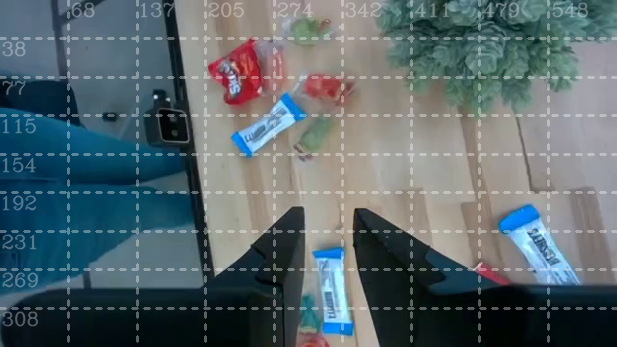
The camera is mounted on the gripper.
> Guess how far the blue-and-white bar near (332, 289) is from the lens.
0.340m
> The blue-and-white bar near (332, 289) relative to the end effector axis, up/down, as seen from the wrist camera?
down by 0.183m
